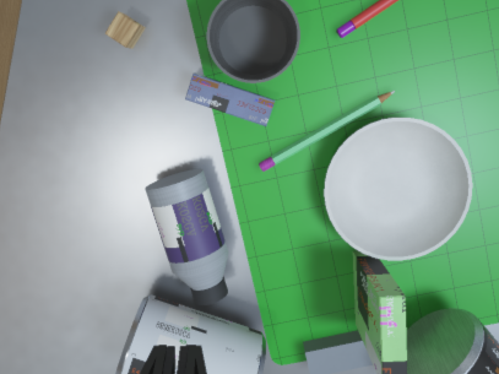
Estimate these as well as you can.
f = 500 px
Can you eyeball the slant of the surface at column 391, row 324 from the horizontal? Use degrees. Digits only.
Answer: 0
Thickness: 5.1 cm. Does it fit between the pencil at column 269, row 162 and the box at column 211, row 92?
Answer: No
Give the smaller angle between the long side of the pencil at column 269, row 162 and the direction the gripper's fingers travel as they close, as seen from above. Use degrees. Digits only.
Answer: 31
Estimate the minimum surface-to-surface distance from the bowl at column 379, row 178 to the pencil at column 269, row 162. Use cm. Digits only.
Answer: 1.5
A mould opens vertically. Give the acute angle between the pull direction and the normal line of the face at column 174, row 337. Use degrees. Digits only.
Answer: 47
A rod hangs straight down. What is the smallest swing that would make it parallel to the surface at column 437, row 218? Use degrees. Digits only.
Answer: 51
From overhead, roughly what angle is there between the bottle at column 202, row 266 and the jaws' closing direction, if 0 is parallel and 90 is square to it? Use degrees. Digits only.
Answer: 73
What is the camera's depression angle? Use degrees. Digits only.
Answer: 77
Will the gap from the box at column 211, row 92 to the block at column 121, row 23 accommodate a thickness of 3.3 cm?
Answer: Yes
